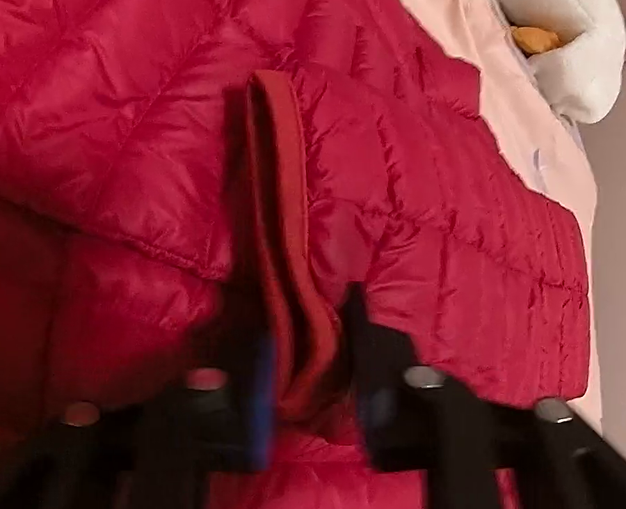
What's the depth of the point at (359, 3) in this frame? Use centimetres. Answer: 21.3 cm
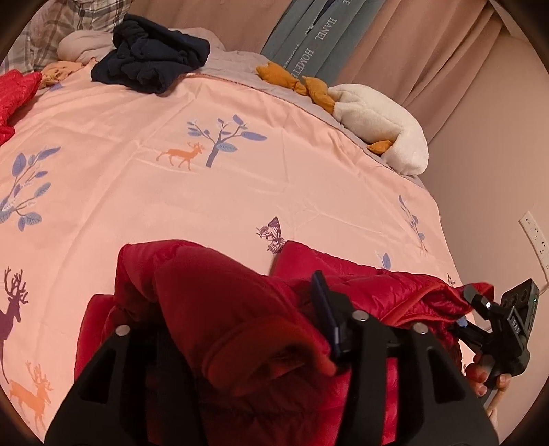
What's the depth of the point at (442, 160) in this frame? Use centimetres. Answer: 101.2 cm
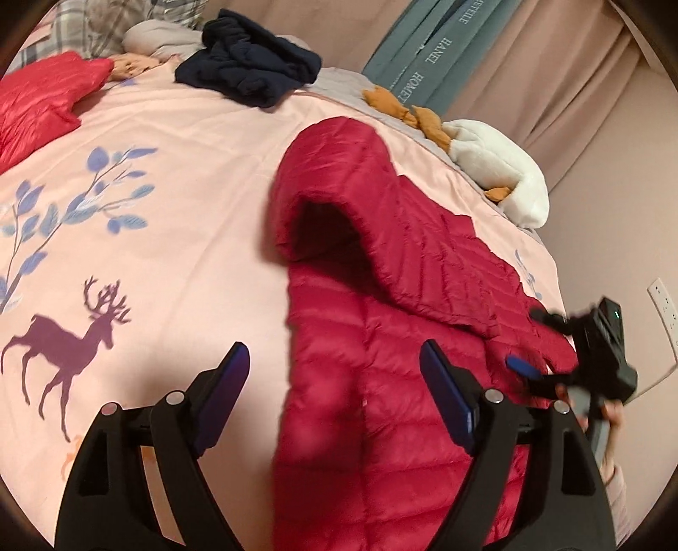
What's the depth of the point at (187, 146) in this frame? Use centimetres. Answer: 26.1 cm
